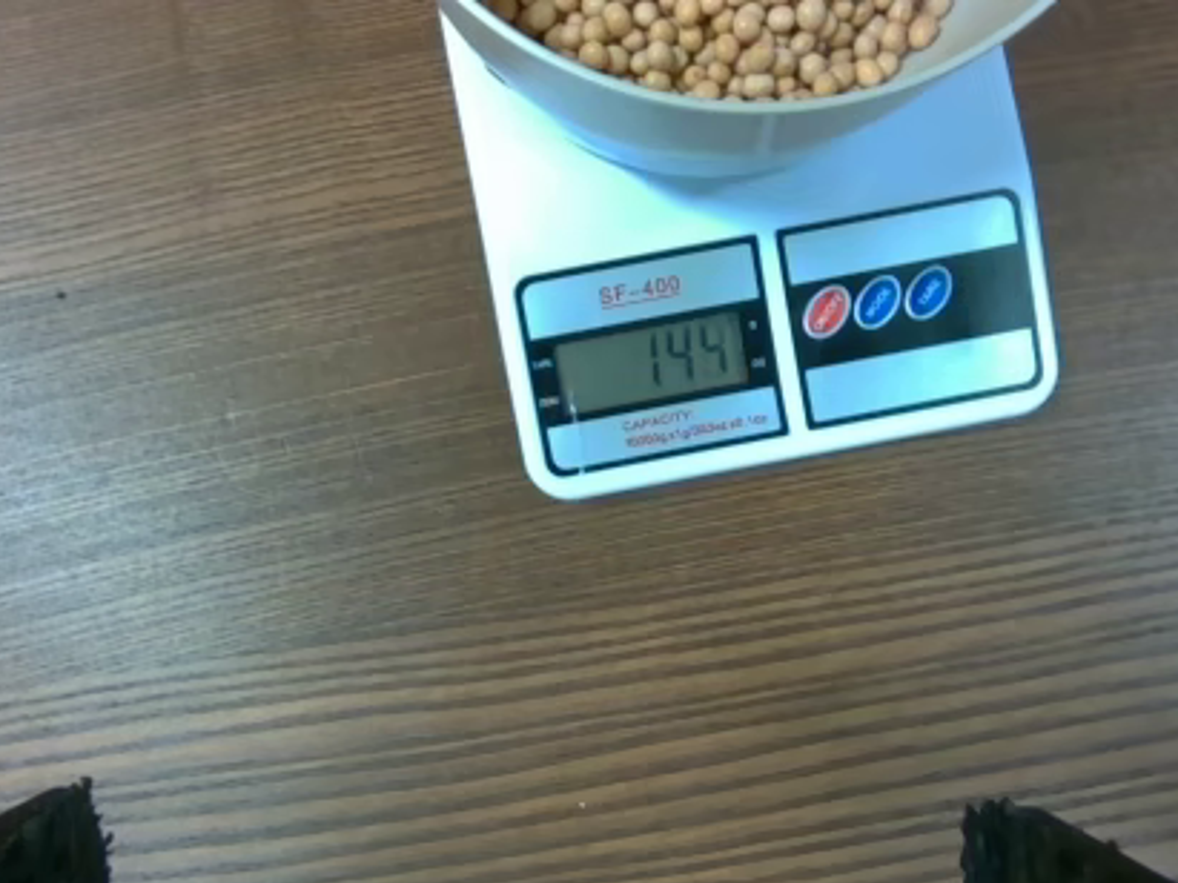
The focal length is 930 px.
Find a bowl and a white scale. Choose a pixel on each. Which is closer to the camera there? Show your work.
Bowl: pixel (666, 133), depth ≈ 19.1 cm
White scale: pixel (795, 313), depth ≈ 25.6 cm
Depths: 19.1 < 25.6
Answer: bowl
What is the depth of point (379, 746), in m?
0.27
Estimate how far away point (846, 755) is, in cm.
27.1
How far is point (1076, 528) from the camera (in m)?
0.27
